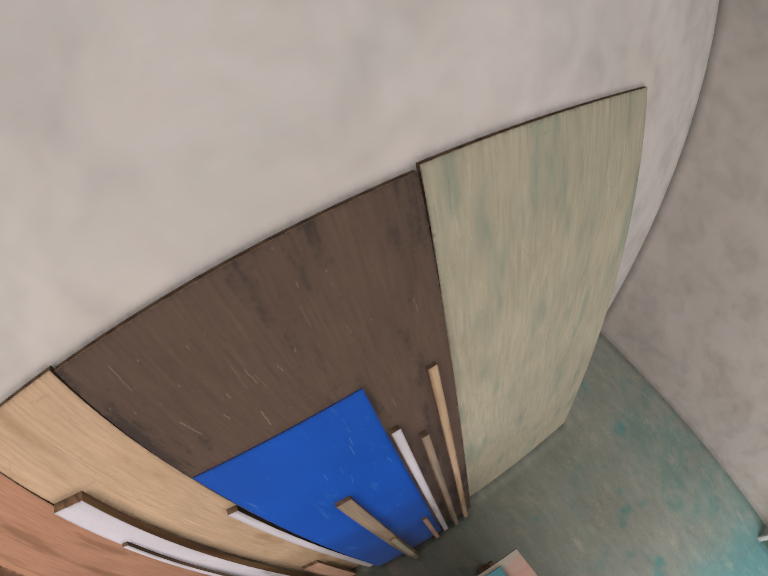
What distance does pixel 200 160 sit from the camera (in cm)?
33.4

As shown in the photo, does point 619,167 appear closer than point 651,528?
Yes

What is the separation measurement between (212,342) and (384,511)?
946mm

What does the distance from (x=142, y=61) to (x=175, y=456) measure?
62.0 cm

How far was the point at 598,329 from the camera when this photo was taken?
127.3 centimetres

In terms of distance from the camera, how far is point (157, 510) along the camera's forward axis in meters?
0.591

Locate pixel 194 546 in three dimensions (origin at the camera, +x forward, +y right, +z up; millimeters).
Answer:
(703, -513, -699)

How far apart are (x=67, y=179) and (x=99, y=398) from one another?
0.335 metres

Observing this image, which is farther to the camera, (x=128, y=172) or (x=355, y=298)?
(x=355, y=298)

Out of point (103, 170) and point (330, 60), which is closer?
point (103, 170)

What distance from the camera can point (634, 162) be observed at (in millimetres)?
788

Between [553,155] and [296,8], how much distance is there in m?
0.532

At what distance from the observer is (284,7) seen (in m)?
0.270

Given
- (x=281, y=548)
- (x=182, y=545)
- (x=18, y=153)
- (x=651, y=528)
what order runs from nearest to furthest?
(x=18, y=153), (x=182, y=545), (x=281, y=548), (x=651, y=528)

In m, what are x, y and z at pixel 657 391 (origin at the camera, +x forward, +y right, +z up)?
(1.851, 1.823, -0.690)

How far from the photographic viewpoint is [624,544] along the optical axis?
1332mm

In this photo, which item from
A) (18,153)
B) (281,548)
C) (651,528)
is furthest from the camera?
(651,528)

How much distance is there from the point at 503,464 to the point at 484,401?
90.2 centimetres

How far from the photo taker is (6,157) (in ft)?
0.639

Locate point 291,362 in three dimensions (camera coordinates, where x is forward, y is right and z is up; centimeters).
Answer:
(55.7, -14.8, -11.9)

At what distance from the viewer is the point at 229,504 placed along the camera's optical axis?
69.5 cm

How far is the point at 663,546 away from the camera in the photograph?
124.2 centimetres

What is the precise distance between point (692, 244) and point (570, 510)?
1536mm
